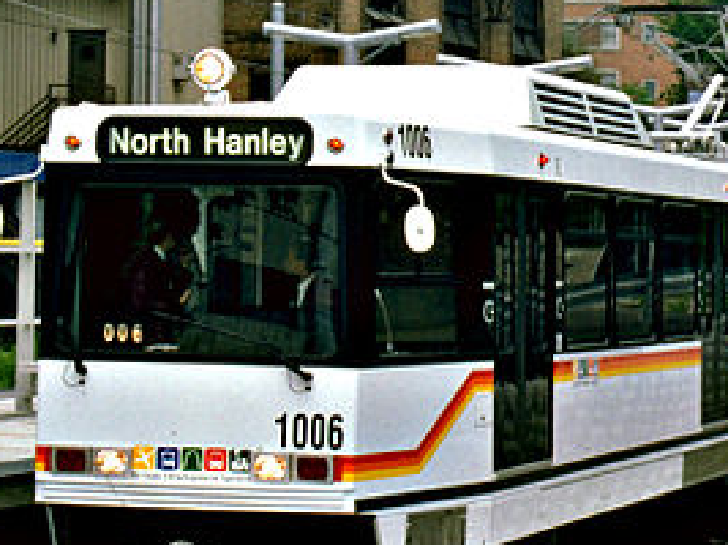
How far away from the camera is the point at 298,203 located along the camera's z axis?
12.4 metres

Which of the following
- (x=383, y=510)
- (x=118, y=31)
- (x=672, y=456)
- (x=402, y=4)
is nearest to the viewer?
(x=383, y=510)

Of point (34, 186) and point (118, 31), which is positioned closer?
point (34, 186)

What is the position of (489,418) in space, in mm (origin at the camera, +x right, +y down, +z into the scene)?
(725, 844, 13364)

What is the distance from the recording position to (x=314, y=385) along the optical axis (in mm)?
12141

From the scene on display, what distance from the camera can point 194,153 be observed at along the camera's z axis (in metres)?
12.6

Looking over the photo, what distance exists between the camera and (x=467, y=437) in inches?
516

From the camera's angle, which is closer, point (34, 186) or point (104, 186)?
point (104, 186)

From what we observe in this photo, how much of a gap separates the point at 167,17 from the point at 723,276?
32.8 meters

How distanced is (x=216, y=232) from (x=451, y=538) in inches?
84.8

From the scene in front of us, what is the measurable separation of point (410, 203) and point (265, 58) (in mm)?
43267

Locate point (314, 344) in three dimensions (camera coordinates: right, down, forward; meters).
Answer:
(-0.26, 0.38, 12.28)

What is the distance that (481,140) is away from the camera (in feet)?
43.6

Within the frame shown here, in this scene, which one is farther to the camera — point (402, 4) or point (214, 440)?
point (402, 4)

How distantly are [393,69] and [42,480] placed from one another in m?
4.17

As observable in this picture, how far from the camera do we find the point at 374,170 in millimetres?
12410

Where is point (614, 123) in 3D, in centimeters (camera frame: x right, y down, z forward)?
(177, -105, 1623)

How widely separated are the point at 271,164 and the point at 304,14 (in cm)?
4372

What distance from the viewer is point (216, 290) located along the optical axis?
12.5 metres

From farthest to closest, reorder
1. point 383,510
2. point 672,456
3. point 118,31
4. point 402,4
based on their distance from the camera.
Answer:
point 402,4
point 118,31
point 672,456
point 383,510

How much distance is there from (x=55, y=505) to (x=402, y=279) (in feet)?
7.30

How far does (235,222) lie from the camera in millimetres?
12542

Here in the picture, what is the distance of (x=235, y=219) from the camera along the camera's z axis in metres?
12.5
